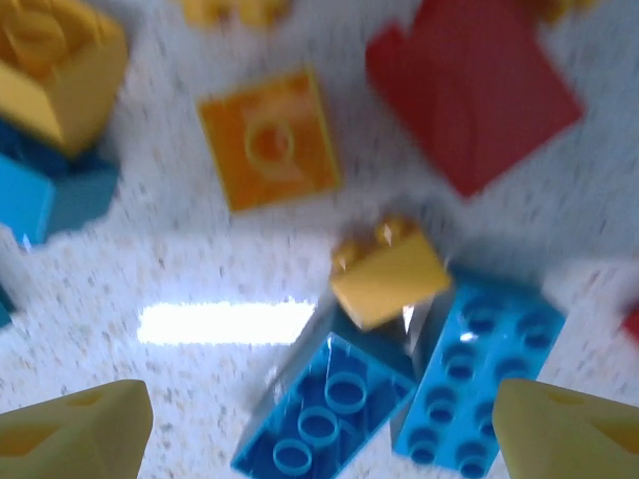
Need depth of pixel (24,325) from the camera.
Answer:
15.8 cm.
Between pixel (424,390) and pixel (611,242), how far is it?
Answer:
7.4 cm.
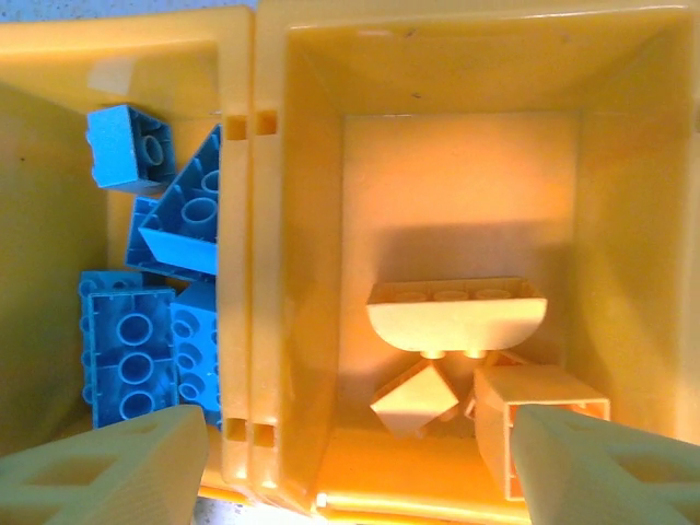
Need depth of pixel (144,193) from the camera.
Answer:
19.9 cm.
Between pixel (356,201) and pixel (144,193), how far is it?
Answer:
9.9 cm.
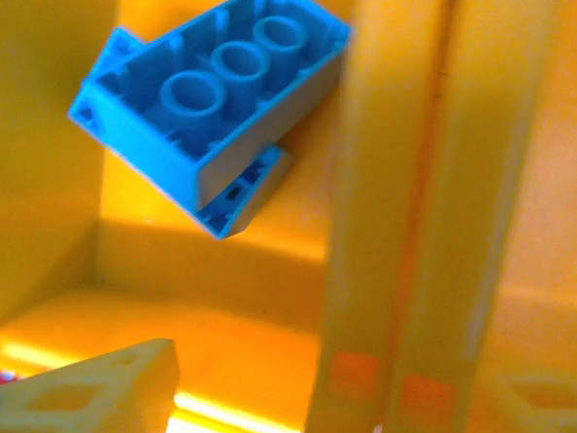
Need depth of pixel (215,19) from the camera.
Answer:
9.6 cm.
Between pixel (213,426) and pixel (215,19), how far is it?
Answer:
10.5 cm.
